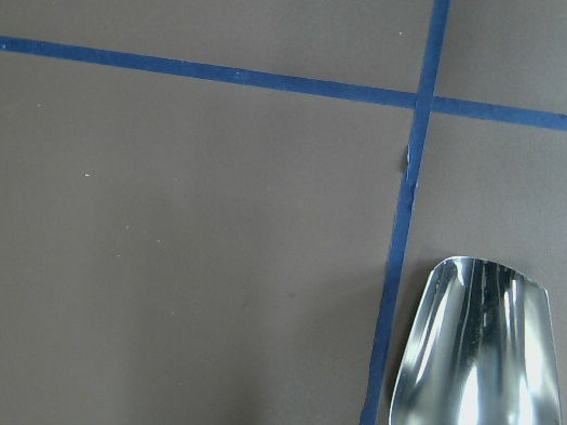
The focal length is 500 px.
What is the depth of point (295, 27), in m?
0.331
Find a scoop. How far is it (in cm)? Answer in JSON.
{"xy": [475, 416], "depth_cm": 30.3}
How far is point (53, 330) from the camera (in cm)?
34.8
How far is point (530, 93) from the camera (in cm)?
31.9
